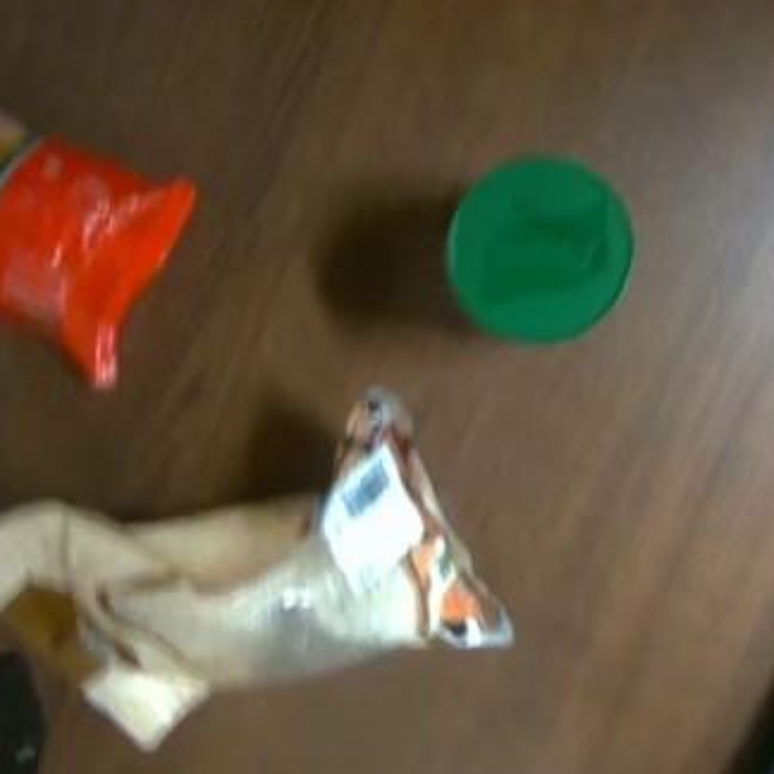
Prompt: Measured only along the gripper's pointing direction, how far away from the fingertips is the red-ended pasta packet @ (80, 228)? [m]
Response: 0.258 m.

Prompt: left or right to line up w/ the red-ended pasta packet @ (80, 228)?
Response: Left.

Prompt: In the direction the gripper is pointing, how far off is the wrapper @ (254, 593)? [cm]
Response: 16.9 cm.

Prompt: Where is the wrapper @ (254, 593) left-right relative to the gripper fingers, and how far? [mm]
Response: 77 mm left.

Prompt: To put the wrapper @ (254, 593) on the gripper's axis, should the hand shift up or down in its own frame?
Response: Down.

